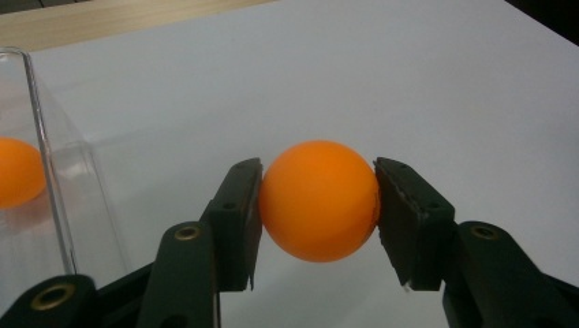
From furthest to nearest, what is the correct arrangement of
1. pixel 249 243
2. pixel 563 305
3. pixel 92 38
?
pixel 92 38 > pixel 249 243 > pixel 563 305

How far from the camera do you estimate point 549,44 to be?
37.4cm

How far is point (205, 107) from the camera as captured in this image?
0.801 feet

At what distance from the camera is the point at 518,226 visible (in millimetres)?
225

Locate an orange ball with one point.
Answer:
(318, 201)

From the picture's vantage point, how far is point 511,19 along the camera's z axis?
395 mm

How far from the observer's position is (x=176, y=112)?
0.779 ft

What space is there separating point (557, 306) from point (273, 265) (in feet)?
0.500

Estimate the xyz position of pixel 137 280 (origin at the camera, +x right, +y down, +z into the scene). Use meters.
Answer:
(-0.034, 0.026, 0.066)

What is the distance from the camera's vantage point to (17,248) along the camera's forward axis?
17.0 centimetres

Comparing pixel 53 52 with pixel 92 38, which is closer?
pixel 53 52

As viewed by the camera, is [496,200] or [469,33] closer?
[496,200]

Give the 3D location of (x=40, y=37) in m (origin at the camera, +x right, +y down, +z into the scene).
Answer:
(-0.238, -0.121, 0.280)

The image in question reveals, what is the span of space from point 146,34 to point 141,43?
1.3 cm

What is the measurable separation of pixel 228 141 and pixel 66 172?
0.110 m

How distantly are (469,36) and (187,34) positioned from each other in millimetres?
329

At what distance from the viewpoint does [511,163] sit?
0.259 meters

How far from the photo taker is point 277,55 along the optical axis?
0.955 ft
